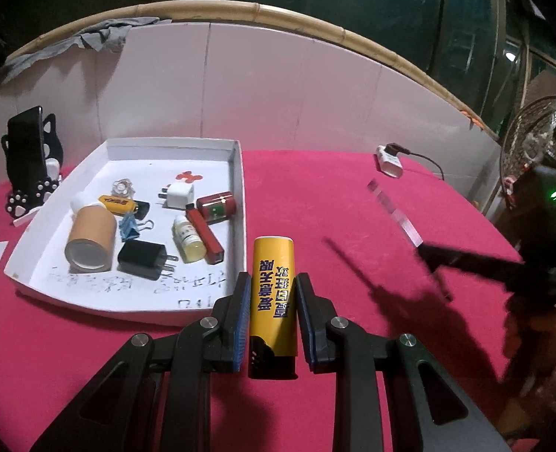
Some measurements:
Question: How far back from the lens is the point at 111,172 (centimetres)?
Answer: 30.0

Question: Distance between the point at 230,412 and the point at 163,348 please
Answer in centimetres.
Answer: 9.9

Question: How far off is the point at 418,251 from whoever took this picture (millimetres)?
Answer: 180

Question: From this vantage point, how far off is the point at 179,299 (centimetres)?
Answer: 17.7

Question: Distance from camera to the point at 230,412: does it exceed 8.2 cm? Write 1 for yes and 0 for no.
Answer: 1

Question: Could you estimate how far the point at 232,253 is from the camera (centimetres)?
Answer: 22.7

